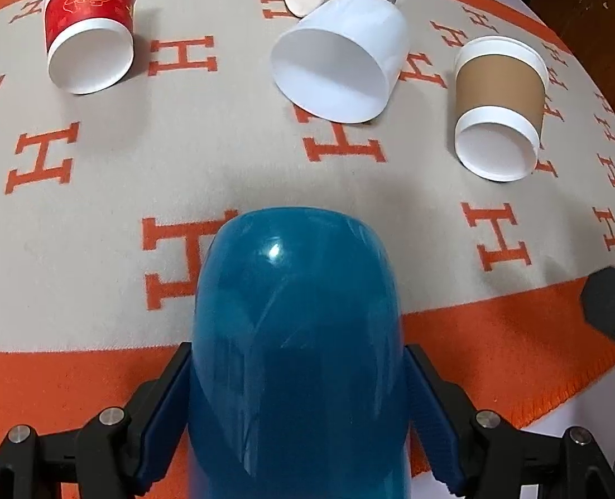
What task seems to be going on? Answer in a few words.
picking up or arranging cups

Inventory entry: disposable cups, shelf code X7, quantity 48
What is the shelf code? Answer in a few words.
X7

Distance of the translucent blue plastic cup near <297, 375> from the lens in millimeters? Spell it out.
Eighty millimetres.

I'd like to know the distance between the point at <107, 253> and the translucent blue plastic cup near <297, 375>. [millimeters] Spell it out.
One hundred ten millimetres.

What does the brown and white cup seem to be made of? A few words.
paper or cardboard

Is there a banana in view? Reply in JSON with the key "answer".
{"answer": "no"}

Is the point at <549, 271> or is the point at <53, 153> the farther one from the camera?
The point at <549, 271>.

